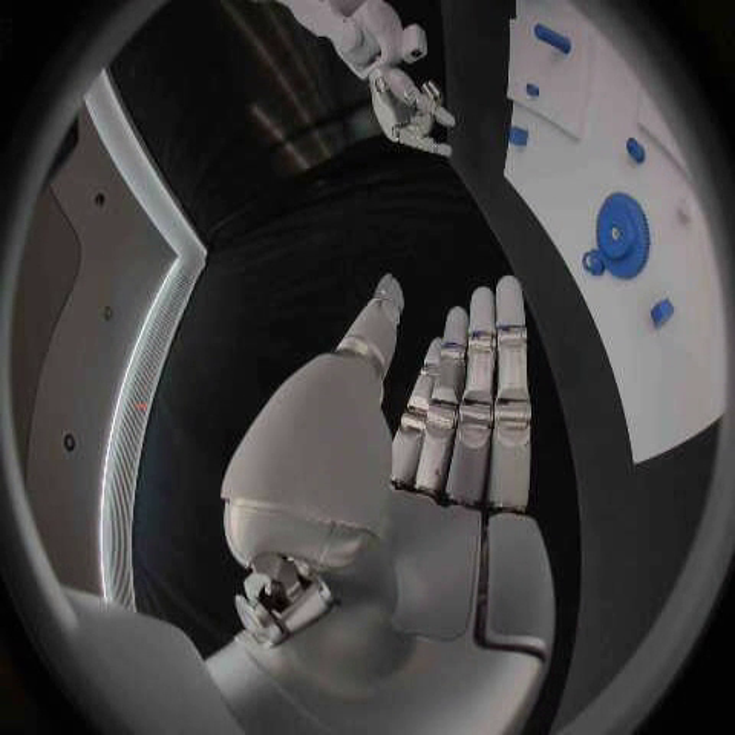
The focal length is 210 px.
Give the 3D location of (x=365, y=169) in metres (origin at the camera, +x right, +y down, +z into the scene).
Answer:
(-0.042, -1.001, 1.073)

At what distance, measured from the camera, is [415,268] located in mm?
759

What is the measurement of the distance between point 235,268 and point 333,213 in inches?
25.18

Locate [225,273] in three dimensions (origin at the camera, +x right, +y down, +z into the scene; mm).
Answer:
(-897, -465, 1033)

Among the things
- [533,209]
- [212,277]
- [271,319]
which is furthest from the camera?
[212,277]

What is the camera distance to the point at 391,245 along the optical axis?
2.737ft

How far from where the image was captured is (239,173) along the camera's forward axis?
0.899 m

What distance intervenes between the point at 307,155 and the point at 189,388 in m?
1.220

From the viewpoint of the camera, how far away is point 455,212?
854 mm

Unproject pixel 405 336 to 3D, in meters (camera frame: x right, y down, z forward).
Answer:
(0.105, -0.080, 0.646)

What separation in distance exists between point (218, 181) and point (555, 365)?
165.7cm

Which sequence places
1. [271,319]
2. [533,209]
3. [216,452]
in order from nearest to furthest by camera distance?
[533,209], [216,452], [271,319]

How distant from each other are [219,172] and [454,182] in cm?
140.9

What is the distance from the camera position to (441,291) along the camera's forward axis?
696 mm

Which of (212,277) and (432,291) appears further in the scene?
(212,277)

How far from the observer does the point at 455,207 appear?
0.870m

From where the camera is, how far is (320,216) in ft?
3.381

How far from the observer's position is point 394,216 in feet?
2.985

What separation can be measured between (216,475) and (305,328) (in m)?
0.564

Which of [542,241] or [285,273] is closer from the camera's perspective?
[542,241]

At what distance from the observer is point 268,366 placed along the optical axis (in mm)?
723

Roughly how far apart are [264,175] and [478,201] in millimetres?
1257
